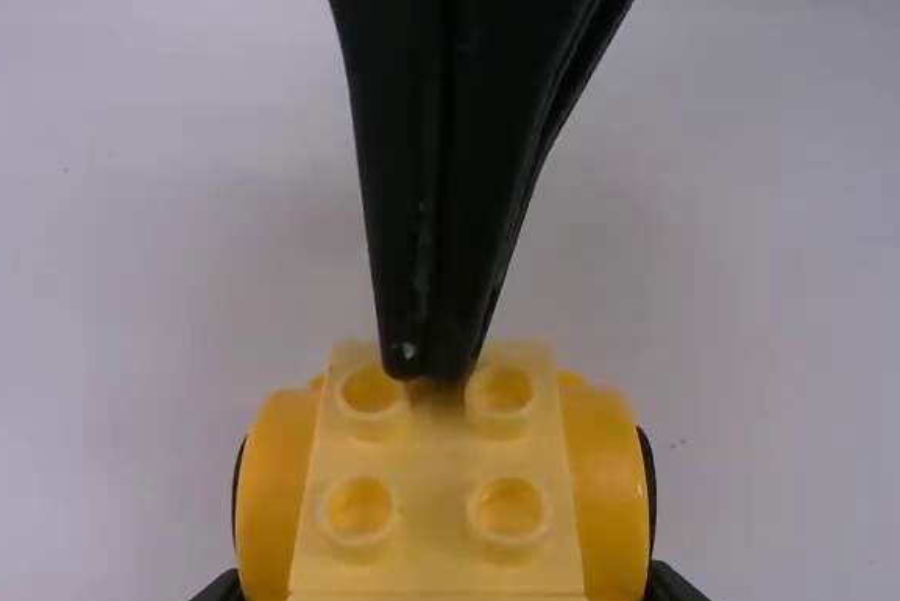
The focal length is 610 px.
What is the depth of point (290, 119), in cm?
19.9
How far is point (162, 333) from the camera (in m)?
0.142
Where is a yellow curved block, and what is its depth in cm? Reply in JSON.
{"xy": [599, 431], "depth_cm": 8.5}
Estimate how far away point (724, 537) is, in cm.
11.0
